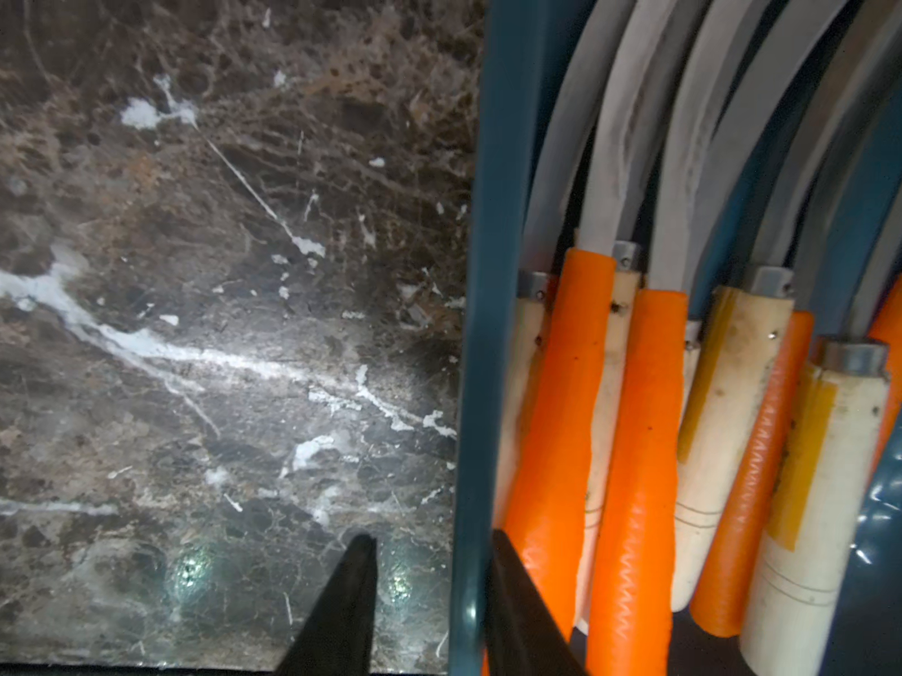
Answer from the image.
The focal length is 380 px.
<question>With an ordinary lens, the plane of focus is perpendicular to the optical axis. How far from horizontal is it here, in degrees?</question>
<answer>22°</answer>
